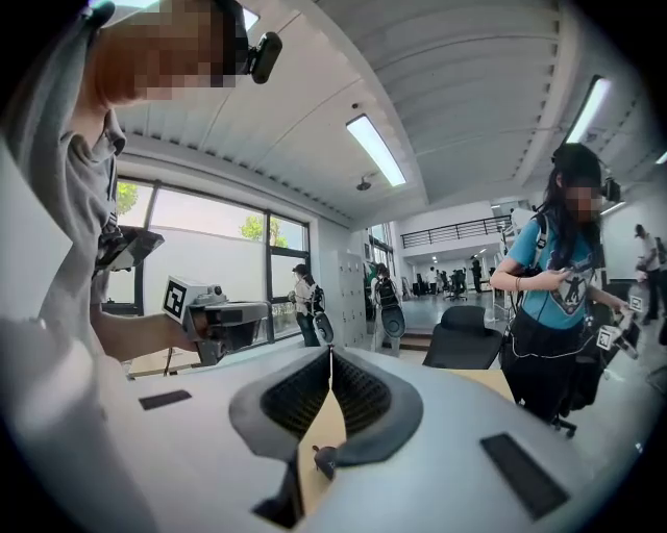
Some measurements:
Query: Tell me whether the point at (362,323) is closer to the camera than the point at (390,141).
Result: nope
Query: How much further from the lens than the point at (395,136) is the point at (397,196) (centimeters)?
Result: 138 cm
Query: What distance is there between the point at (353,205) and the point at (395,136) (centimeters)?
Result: 179 cm
